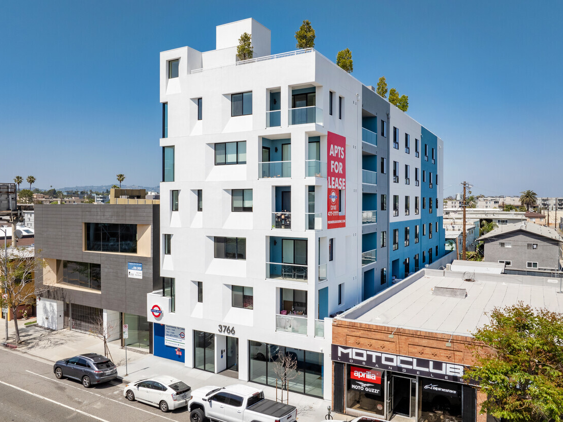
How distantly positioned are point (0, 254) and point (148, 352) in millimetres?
14263

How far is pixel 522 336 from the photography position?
44.9ft

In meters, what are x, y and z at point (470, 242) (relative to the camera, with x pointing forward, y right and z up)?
(74.81, 34.87, -5.72)

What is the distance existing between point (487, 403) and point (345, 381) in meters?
7.28

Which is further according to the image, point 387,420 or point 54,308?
point 54,308

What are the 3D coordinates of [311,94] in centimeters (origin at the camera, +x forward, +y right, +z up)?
(2339, 170, 673)

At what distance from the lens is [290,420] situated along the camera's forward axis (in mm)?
17001

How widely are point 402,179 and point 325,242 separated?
16.9 m

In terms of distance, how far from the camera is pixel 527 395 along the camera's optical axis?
12987 millimetres

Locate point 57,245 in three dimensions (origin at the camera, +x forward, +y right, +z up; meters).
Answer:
(32.35, -17.81, -2.71)

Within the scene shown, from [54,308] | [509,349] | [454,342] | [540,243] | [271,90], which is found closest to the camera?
[509,349]

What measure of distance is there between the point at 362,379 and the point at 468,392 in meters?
4.66

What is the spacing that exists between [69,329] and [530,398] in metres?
32.2

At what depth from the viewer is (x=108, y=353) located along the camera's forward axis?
88.8 feet

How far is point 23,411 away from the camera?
62.6 ft

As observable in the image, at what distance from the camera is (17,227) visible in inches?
2338

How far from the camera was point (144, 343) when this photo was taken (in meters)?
28.5

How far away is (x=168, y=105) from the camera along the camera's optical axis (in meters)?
26.3

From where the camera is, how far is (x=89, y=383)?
72.9 feet

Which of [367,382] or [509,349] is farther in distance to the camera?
[367,382]

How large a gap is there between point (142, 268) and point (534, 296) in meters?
26.1

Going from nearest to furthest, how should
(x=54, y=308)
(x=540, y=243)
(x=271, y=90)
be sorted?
(x=271, y=90) < (x=54, y=308) < (x=540, y=243)

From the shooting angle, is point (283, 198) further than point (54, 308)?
No
